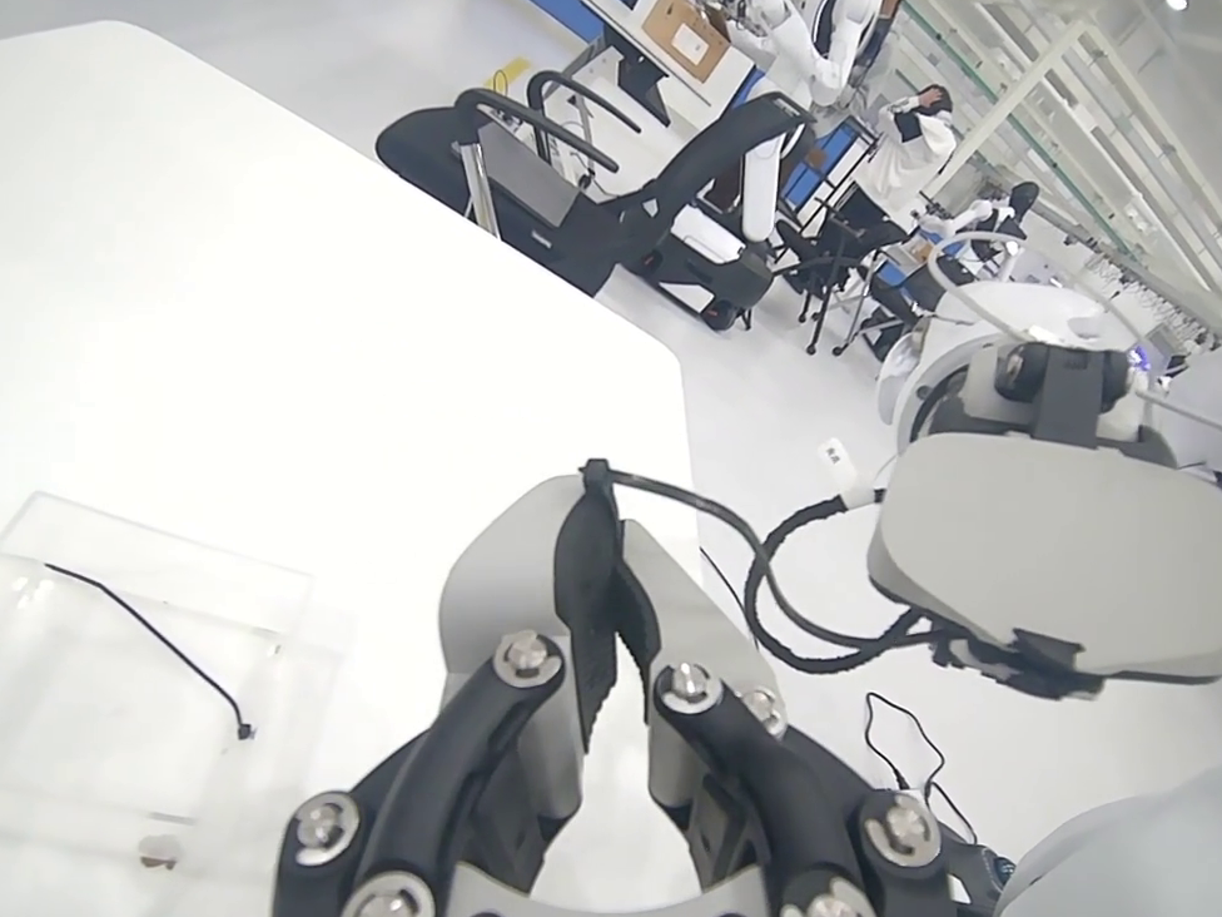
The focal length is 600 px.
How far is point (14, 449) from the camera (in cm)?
23.4
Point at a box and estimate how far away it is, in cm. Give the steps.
Position in the image: (676, 24)
Endpoints: (655, 4), (716, 65)
Size in the image = √((716 − 655)² + (65 − 4)²) = 86 px
Real size ≈ 31.1 cm
Depth = focal length × real size / size in the image = 600 × 31.1 / 86 = 217.0 cm
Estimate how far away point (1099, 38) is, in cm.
392.3
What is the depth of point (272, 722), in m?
0.224
